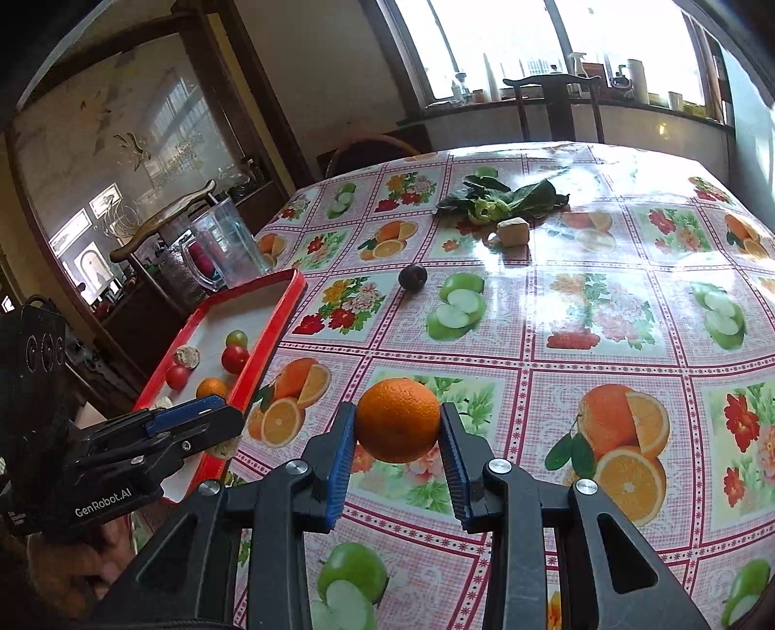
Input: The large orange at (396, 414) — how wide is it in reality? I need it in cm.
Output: About 3.2 cm.
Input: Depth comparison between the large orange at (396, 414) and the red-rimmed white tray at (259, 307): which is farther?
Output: The red-rimmed white tray.
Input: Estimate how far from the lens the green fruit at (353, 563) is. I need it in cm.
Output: About 12.9 cm.
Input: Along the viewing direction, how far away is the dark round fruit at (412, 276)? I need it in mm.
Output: About 276 mm.
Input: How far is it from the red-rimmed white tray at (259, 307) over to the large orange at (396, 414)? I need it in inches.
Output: About 13.1 in.
